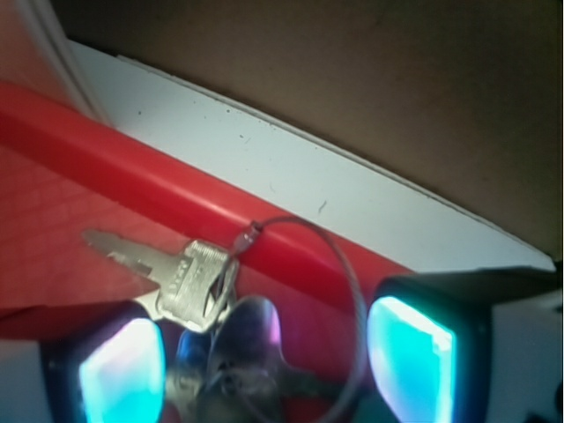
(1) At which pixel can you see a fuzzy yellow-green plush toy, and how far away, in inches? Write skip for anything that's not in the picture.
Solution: skip
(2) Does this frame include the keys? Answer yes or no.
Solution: yes
